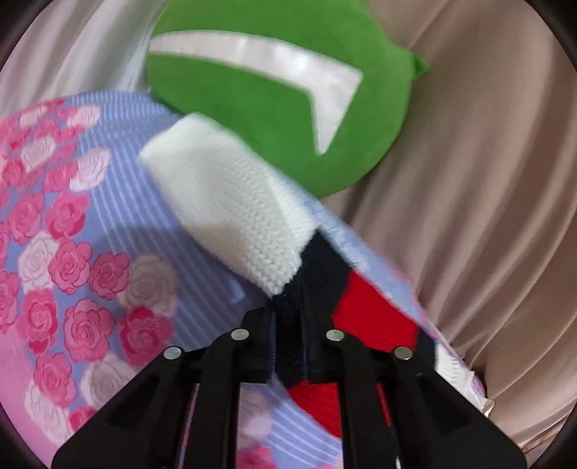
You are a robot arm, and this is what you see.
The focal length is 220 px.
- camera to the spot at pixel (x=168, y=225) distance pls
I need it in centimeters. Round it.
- 13 cm
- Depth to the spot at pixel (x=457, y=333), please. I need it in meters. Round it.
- 0.28 m
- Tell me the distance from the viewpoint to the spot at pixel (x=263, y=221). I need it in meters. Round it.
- 0.12 m
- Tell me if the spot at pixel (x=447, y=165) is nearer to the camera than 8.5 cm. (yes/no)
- no
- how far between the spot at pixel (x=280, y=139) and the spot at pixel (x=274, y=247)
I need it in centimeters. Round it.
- 12 cm
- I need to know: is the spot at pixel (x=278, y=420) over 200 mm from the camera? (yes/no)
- no
